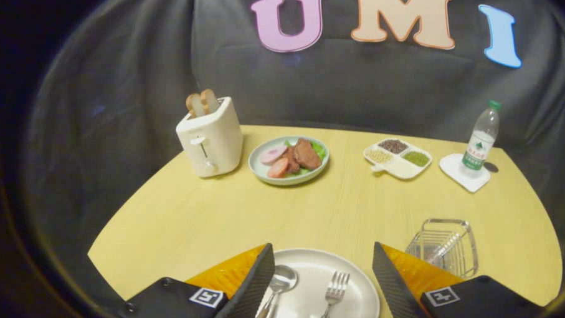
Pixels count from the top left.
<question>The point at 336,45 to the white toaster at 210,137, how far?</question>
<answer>About 0.500 metres apart.</answer>
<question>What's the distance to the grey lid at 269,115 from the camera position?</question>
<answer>This photo doesn't show any grey lid.</answer>
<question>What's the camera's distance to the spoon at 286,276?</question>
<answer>0.254 metres.</answer>
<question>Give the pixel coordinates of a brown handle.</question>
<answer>I don't see the brown handle anywhere in the frame.</answer>
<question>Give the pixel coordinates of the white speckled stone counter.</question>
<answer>There isn't a white speckled stone counter in this view.</answer>
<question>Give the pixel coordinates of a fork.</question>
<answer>325,316</answer>
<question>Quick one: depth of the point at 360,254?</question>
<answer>I'd estimate 0.274 metres.</answer>
